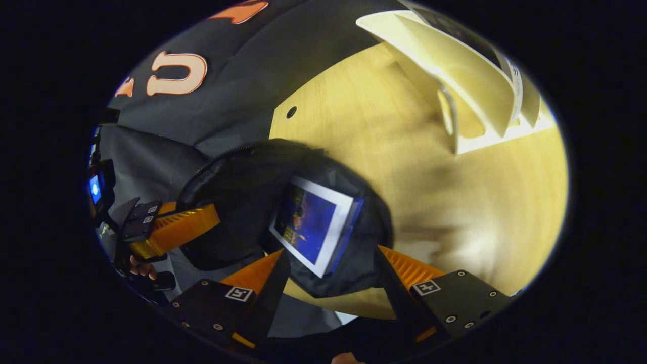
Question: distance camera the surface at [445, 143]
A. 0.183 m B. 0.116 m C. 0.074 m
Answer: A

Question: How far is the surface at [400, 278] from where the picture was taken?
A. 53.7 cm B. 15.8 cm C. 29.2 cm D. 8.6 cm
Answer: D

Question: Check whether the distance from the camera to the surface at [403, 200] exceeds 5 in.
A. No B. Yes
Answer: B

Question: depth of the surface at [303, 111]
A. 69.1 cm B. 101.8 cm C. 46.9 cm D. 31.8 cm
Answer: C

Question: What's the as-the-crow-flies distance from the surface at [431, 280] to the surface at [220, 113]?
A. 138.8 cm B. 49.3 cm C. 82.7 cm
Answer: C

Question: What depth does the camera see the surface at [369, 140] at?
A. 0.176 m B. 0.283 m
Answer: B

